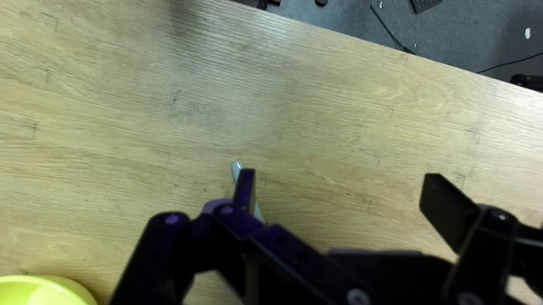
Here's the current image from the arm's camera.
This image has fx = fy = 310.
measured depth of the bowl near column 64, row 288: 12.4 in
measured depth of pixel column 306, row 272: 3.1 in
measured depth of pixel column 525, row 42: 53.3 in
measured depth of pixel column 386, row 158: 16.2 in
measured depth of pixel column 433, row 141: 16.3 in
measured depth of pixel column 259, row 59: 15.0 in
